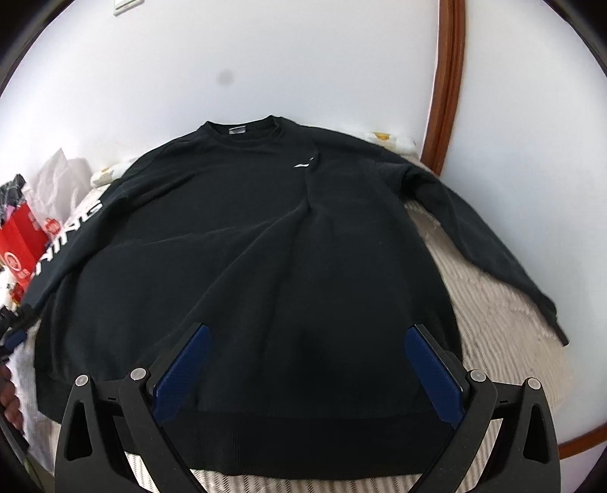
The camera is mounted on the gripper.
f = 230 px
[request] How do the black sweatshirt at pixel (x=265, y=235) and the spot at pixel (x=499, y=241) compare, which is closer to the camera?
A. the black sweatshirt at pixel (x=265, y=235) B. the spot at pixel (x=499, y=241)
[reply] A
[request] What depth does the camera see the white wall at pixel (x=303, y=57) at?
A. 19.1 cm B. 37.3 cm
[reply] B
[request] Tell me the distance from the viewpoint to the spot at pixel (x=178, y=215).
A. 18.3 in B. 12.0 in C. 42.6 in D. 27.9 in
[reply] B
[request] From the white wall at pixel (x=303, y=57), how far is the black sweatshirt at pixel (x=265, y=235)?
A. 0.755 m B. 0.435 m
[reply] B
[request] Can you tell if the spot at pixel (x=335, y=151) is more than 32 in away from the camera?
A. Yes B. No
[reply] B
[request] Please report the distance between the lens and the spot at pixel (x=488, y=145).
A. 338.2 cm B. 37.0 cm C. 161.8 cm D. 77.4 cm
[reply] B
